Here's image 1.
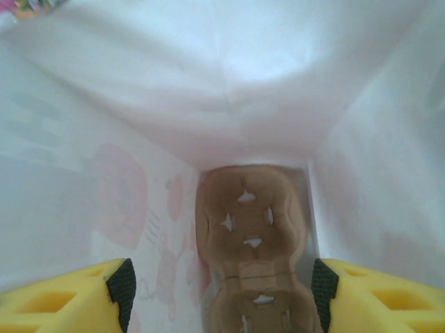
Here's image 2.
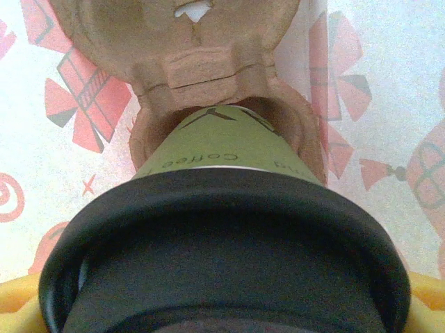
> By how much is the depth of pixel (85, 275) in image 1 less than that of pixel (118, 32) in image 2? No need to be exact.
0.08 metres.
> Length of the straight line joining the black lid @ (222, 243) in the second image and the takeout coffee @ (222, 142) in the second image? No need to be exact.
Approximately 0.04 metres.
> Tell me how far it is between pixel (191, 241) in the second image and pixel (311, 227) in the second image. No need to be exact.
Approximately 0.03 metres.
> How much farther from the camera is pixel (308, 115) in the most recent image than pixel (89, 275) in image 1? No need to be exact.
0.08 metres.
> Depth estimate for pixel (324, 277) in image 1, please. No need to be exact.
Approximately 0.09 metres.
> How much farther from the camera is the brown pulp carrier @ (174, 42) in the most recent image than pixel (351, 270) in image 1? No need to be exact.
0.08 metres.
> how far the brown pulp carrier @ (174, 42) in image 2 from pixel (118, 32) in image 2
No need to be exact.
Approximately 0.03 metres.
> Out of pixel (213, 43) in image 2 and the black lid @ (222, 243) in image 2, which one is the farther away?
Pixel (213, 43) in image 2.
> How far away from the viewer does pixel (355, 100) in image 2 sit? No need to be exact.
Approximately 0.18 metres.
